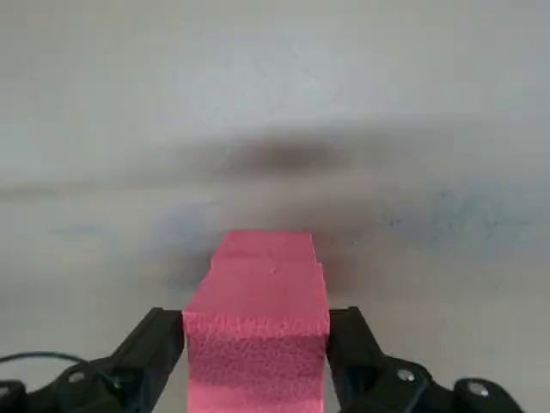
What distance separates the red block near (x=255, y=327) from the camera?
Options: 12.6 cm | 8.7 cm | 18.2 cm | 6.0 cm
12.6 cm
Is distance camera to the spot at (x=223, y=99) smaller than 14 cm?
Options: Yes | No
No
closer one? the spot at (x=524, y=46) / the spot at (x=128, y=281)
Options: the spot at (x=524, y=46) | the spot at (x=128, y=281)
the spot at (x=524, y=46)
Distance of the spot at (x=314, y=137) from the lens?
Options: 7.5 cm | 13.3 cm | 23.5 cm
23.5 cm
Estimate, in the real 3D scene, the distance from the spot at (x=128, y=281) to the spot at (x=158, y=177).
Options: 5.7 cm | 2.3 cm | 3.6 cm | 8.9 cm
8.9 cm
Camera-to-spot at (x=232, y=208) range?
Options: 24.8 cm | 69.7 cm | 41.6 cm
24.8 cm
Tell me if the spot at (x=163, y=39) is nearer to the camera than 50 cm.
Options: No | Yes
Yes
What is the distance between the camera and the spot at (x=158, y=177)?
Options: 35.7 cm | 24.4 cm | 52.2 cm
24.4 cm
